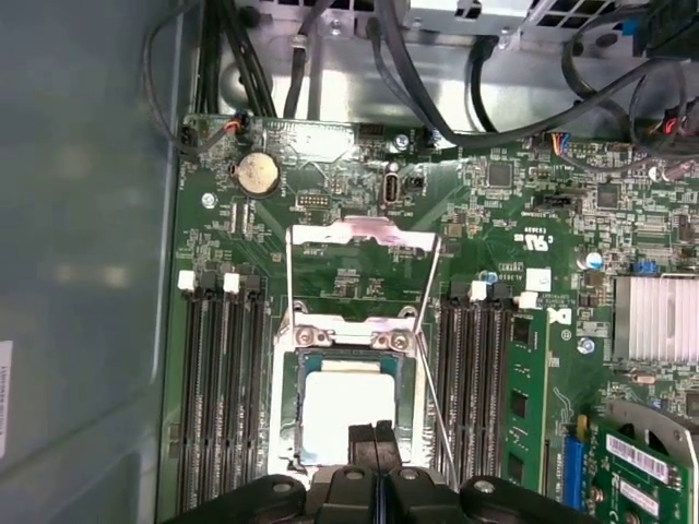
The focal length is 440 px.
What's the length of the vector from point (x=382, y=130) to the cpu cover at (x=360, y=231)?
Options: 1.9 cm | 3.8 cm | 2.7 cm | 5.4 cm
5.4 cm
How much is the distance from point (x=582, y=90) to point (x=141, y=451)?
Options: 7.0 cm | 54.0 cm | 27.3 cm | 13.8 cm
27.3 cm
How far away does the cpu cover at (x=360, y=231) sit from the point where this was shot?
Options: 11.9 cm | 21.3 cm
21.3 cm
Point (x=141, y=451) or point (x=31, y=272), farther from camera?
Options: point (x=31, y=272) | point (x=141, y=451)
point (x=141, y=451)
